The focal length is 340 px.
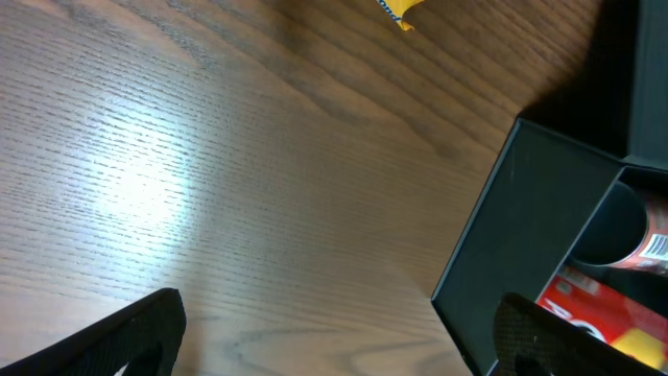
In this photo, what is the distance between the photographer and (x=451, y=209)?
0.27m

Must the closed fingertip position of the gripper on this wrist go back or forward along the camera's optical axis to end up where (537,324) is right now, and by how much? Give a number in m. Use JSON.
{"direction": "back", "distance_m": 0.020}

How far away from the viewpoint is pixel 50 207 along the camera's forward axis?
0.656 feet

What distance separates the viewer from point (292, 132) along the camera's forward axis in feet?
0.69

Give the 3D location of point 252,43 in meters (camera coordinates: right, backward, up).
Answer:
(-0.046, -0.182, 0.078)

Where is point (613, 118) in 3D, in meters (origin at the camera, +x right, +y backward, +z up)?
(0.216, -0.262, 0.055)

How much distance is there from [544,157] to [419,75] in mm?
98

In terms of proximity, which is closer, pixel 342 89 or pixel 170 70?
pixel 170 70

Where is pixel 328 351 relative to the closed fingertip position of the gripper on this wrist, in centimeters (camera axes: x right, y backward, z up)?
(-0.7, -22.5, -12.1)

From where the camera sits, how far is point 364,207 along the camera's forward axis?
0.821 ft

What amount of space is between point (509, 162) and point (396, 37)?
0.12m

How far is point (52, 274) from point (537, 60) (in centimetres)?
35.1

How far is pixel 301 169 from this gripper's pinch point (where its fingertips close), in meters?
0.14

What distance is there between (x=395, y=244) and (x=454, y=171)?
7.4 centimetres

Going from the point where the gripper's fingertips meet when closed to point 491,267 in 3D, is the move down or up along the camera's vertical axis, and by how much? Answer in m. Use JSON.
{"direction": "down", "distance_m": 0.026}

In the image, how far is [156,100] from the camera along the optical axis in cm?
18.5

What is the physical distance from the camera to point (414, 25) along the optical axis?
196mm

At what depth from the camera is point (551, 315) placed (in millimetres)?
77

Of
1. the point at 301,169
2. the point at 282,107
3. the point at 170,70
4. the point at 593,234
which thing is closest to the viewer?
the point at 170,70

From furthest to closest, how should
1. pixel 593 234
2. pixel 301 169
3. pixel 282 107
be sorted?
pixel 593 234
pixel 301 169
pixel 282 107

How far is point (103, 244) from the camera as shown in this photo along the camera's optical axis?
0.22m

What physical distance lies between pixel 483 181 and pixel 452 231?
0.05 m

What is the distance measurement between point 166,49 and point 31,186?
4.45 inches

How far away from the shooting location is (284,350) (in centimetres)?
30.6

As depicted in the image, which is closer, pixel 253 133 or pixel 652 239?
pixel 253 133

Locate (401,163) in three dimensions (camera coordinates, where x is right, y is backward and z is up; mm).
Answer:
(45, -239, 18)

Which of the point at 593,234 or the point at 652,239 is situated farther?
the point at 593,234
